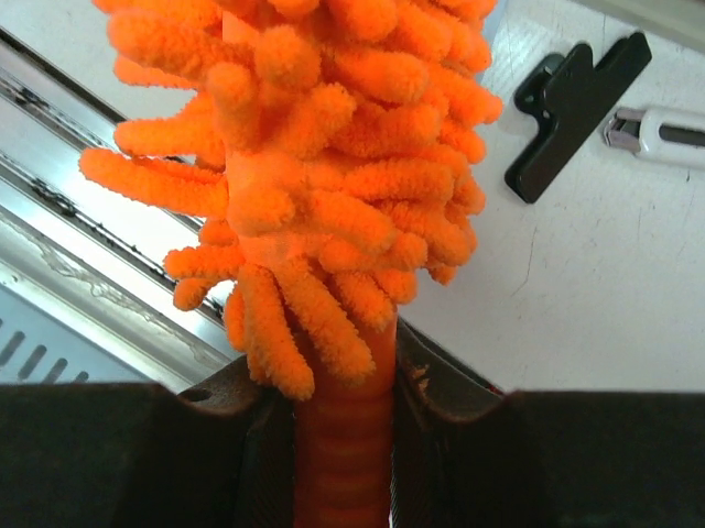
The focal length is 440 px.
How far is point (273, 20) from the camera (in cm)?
7.1
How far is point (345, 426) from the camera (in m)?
0.091
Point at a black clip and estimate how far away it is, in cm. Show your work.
Position in the image: (568, 94)
Opposite edges: (531, 74), (596, 128)
Apparent size = sqrt((596 - 531)**2 + (128 - 74)**2) = 85 px
Actual size ~ 4.3 cm
Distance = focal length * actual size / apparent size = 440 * 4.3 / 85 = 22.3 cm
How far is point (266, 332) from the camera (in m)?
0.080
